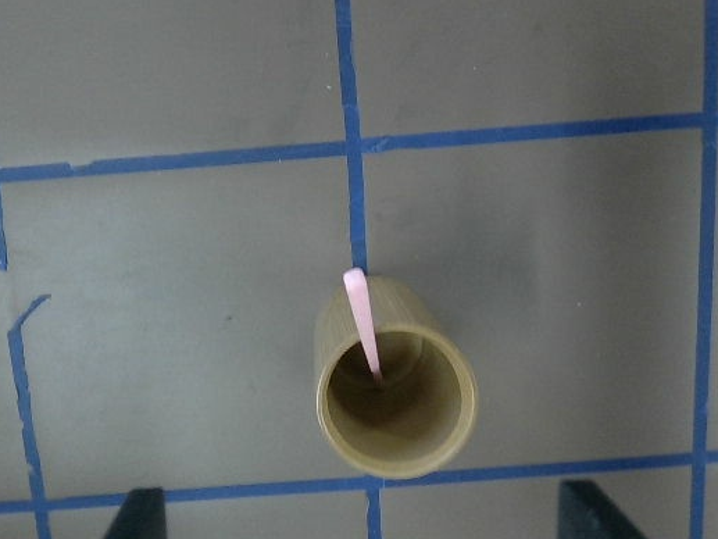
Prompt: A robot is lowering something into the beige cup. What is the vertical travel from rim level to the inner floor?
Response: 11.9 centimetres

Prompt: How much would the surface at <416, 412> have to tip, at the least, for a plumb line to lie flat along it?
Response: 1 deg

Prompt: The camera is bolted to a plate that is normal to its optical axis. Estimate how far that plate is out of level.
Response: 12 deg

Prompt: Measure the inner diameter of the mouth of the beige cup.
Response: 7.5 centimetres

